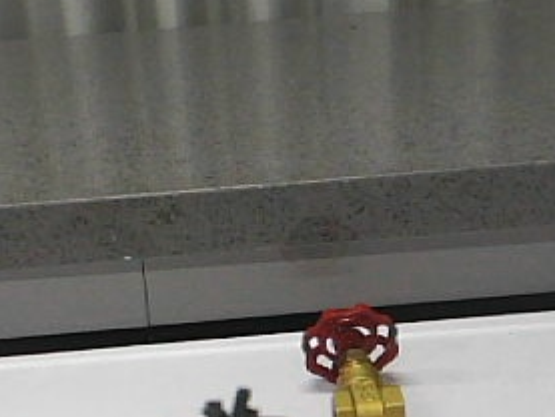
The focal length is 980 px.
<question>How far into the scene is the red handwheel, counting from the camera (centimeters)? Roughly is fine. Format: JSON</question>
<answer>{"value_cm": 52}</answer>
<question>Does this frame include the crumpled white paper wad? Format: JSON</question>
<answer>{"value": false}</answer>
